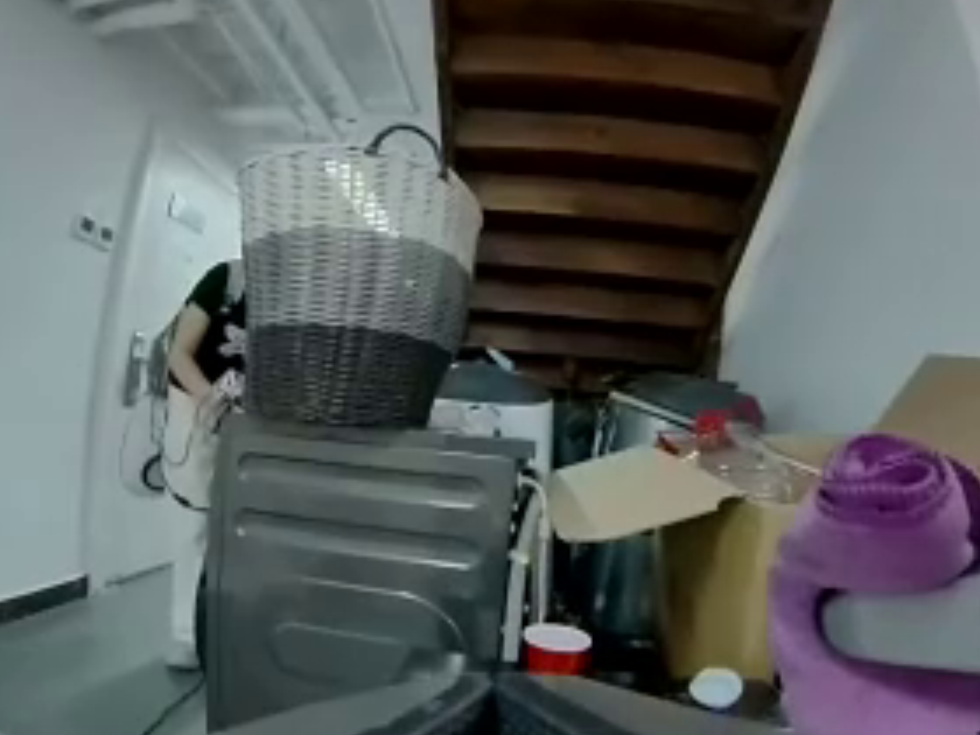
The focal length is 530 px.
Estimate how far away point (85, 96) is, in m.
1.51
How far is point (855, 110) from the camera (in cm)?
139.0
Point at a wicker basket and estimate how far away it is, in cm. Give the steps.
Location: (358, 239)
Edges: (357, 149), (366, 426)
Apparent size = √((366 - 357)² + (426 - 149)²) = 277 px
True size ≈ 41.7 cm
Distance = focal length × true size / apparent size = 530 × 41.7 / 277 = 79.8 cm
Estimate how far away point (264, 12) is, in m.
1.59
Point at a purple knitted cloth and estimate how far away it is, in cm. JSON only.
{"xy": [894, 519], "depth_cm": 13.9}
